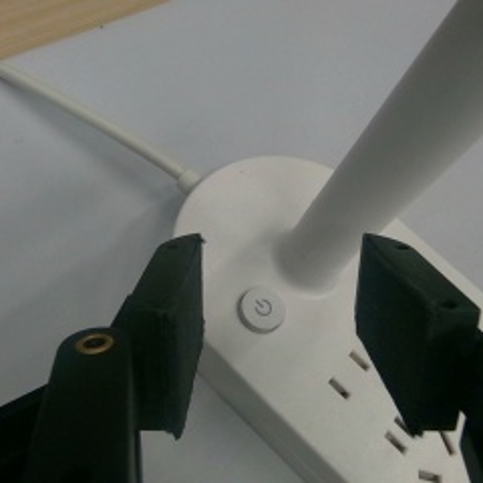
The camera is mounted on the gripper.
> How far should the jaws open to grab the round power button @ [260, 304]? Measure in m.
Measured across, the round power button @ [260, 304] comes to 0.015 metres.
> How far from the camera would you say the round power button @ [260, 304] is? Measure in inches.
In camera coordinates, the round power button @ [260, 304] has a depth of 5.9 inches.
